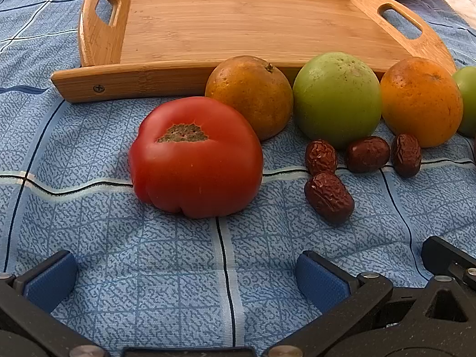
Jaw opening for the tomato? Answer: My estimate is 6.3 centimeters.
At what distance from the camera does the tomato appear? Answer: That's 14.7 centimeters.
